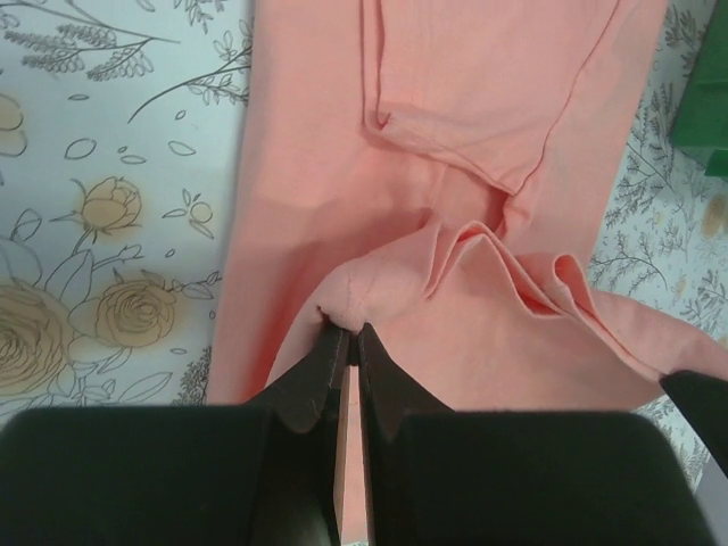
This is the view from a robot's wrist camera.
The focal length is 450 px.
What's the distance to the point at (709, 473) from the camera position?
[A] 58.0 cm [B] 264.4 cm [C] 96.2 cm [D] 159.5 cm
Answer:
[A]
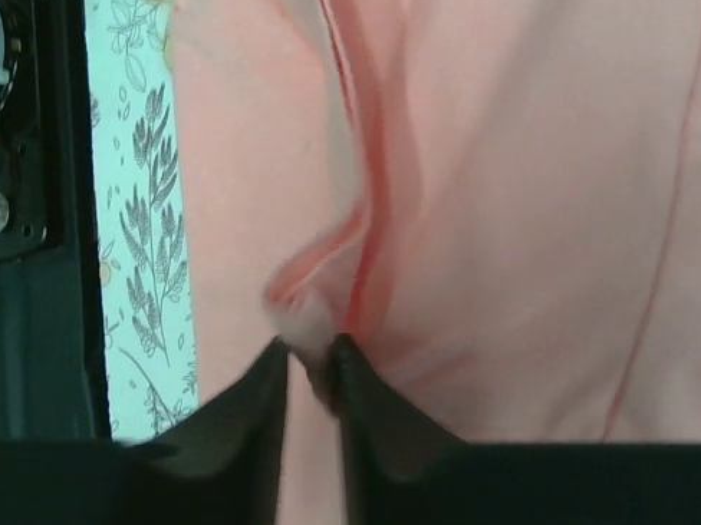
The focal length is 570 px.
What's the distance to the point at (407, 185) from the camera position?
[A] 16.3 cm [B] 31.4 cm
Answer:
[A]
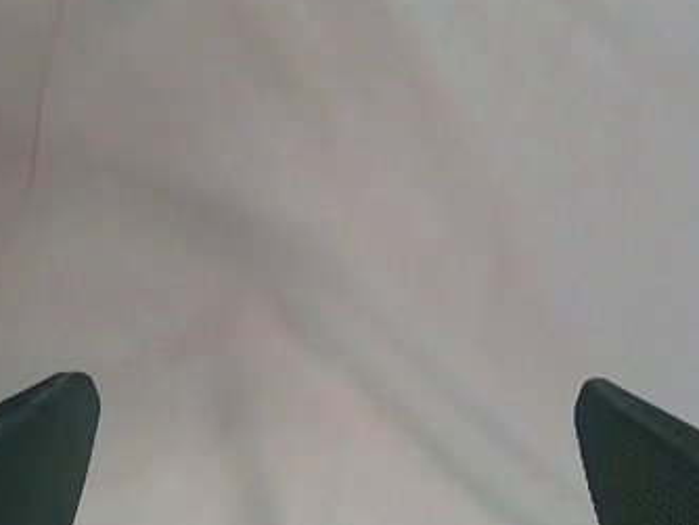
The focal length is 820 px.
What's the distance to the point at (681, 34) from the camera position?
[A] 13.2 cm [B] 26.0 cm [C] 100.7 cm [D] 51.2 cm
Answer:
[B]
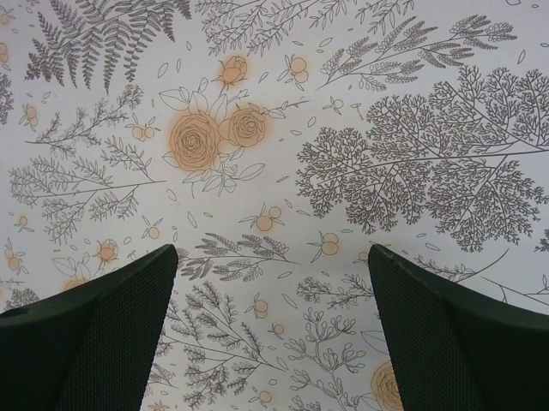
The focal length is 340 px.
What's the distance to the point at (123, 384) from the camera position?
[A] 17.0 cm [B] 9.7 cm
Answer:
[B]
